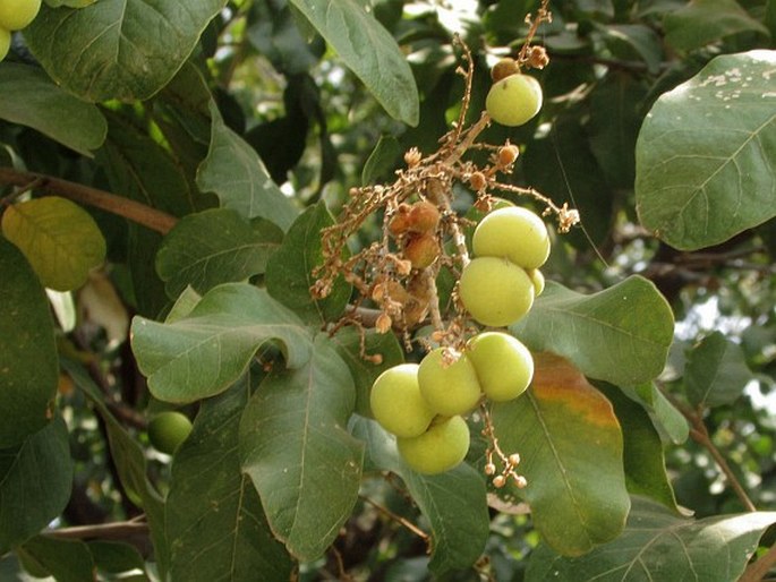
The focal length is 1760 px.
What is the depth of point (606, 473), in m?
0.561
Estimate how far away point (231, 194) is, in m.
0.689
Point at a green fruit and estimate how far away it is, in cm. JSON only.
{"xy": [513, 237], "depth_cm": 51.6}
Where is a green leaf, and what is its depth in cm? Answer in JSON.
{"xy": [305, 450], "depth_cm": 54.5}
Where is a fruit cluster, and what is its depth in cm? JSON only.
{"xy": [448, 396], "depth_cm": 50.5}
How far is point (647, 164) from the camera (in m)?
0.547
